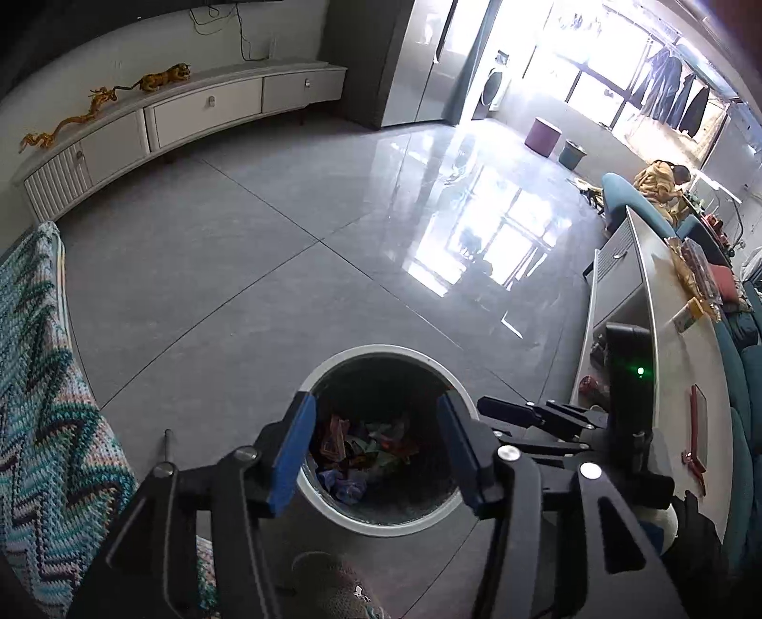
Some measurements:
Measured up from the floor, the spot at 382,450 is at 114 millimetres.
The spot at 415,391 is 213 millimetres above the floor.
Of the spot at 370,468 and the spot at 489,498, the spot at 489,498 is higher.
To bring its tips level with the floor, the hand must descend 485 millimetres.
